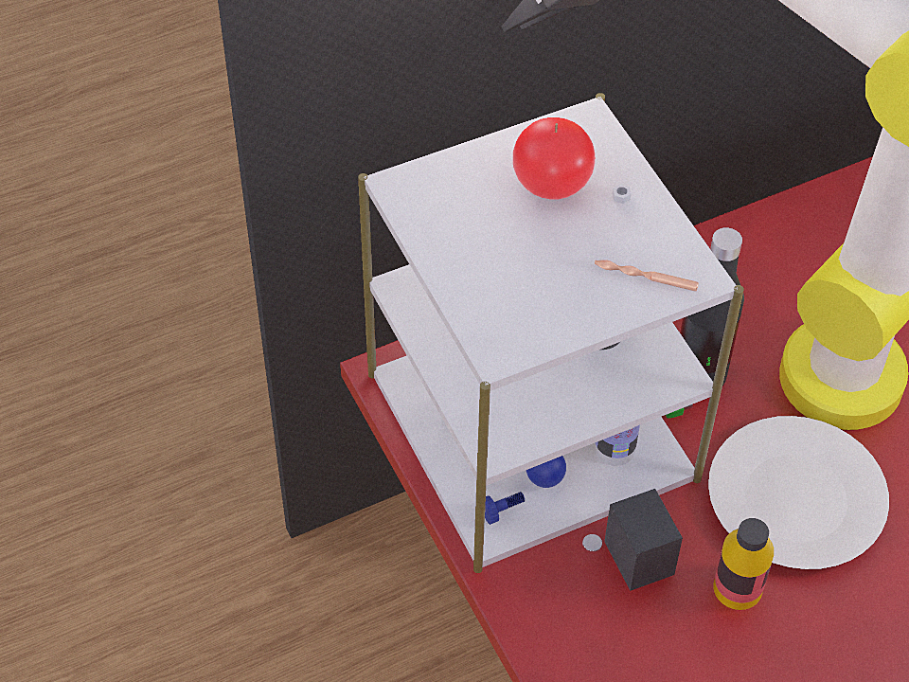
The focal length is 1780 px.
Input: In this picture, how far from the camera is the bolt near column 500, row 506 (meters)? Reply in plain English.
Output: Depth: 1.85 m.
Input: Not the pixel distance, the real one: how far is the coin near column 592, row 543 from the point at column 154, row 405 (meters)? Reply in plain English.
Output: Roughly 1.19 m.
Input: Find the depth of the plate near column 801, row 490. (Unit: meters) Reply in plain English.
Output: Somewhere near 1.89 m.
Input: Going by depth from the camera, is the ball near column 548, row 473 the nearer one relative to the point at column 154, row 405? Yes or no?
Output: Yes.
Input: distance camera the point at column 672, row 561
(Unit: meters) Reply in plain English.
Output: The depth is 1.81 m.
Input: How far do you reckon the plate near column 801, row 490 is from the bolt near column 500, row 506 (meters)? Reply in plain English.
Output: ~0.33 m
